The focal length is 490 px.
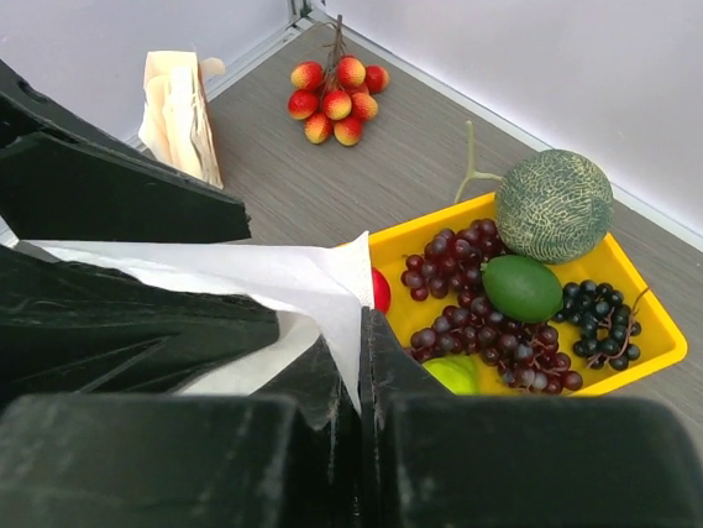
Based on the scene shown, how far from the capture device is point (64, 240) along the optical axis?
0.556ft

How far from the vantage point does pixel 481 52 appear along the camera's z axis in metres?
0.651

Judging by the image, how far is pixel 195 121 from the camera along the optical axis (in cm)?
55.9

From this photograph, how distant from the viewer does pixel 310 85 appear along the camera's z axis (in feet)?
2.082

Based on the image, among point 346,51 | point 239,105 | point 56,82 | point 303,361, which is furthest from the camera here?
point 346,51

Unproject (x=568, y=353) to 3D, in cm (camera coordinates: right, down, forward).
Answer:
(24.1, 9.8, 52.6)

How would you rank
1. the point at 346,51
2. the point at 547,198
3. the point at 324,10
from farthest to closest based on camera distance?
the point at 324,10 > the point at 346,51 > the point at 547,198

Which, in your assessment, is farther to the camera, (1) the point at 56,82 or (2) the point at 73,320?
(1) the point at 56,82

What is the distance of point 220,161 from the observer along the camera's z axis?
0.666 meters

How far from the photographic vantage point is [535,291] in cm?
47.0

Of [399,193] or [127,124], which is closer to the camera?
[399,193]

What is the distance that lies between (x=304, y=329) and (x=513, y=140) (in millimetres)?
592

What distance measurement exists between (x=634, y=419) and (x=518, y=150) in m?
0.684

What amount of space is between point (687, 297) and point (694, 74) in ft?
0.825

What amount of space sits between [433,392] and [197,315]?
0.263 ft

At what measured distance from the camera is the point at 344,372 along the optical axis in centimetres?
9.3

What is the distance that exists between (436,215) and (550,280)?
0.142 meters

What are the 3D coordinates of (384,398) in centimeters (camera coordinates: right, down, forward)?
(0.5, 2.2, 7.9)

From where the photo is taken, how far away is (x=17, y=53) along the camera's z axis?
558 mm

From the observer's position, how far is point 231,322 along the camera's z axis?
0.473 feet

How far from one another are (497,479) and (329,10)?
0.887 metres

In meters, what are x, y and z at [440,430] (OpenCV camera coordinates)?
(0.006, 0.011, 0.033)
